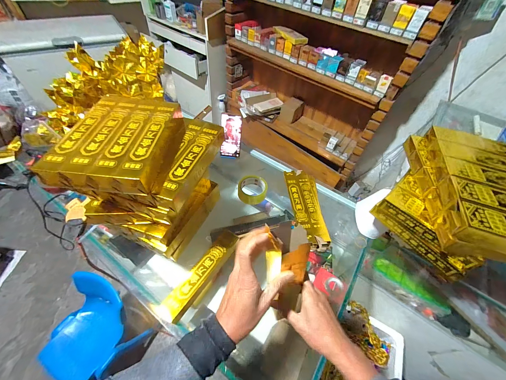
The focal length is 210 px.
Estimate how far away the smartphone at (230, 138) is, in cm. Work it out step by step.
Opposite edges: (232, 114), (230, 157)
Real size across the view ~ 15.5 cm
Size in pixels = sqrt((232 - 230)**2 + (157 - 114)**2) = 43 px
Distance = focal length * real size / size in pixels = 210 * 15.5 / 43 = 75.7 cm
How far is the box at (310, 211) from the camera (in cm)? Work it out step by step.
Opposite edges: (297, 171), (318, 251)
Real size across the view ~ 26.2 cm
Size in pixels = sqrt((318 - 297)**2 + (251 - 171)**2) = 83 px
Distance = focal length * real size / size in pixels = 210 * 26.2 / 83 = 66.3 cm
